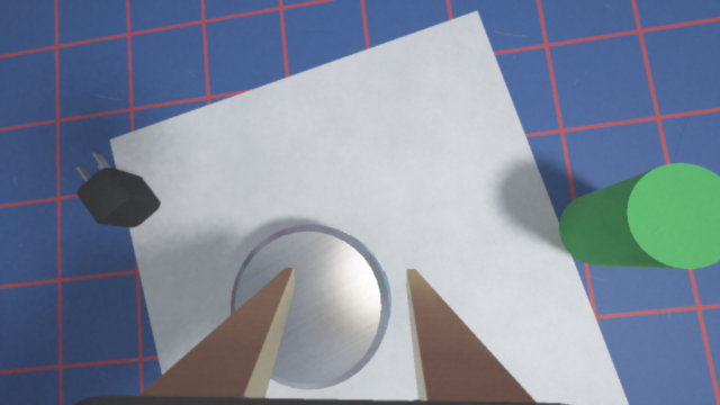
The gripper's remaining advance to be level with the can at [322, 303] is 55mm.
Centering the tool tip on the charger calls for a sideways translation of 135mm left.
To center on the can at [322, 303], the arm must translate left.
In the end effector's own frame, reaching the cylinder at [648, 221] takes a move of 114mm right, 13mm up and 23mm forward.
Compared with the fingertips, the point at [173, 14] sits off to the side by 129mm left.
